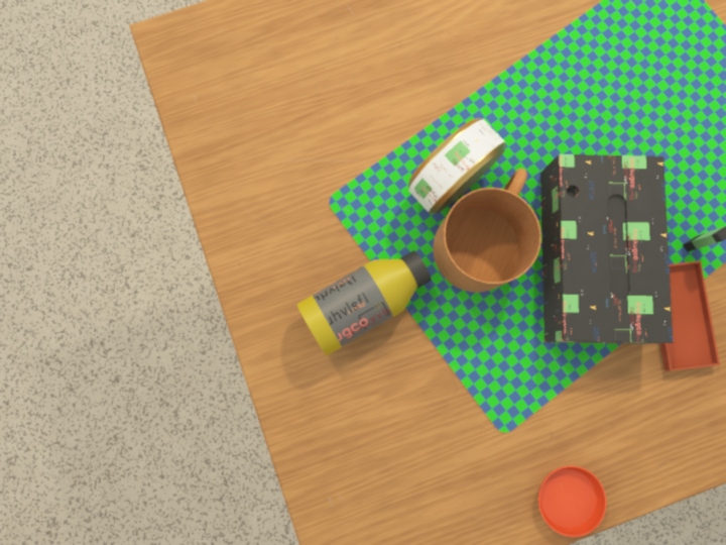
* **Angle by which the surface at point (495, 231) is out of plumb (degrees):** 90°
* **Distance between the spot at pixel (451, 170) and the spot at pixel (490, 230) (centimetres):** 9.6 centimeters
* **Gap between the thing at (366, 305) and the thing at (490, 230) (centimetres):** 1.5 centimeters
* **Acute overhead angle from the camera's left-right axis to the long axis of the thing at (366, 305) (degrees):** 30°
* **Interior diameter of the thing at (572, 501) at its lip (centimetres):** 5.5 centimeters
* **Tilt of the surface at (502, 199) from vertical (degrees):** 0°
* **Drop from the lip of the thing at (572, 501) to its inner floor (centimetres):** 1.0 centimeters
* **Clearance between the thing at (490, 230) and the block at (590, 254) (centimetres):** 2.1 centimeters
